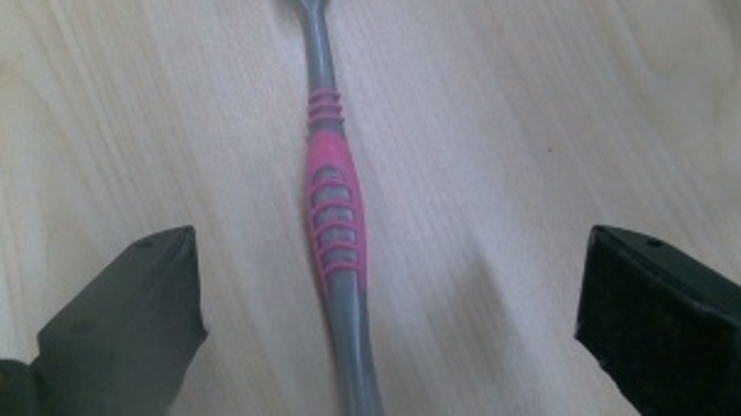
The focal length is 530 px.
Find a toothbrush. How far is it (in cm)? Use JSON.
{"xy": [333, 204], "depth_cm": 12.6}
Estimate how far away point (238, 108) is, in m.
0.137
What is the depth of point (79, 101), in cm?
13.5
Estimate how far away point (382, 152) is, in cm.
13.8
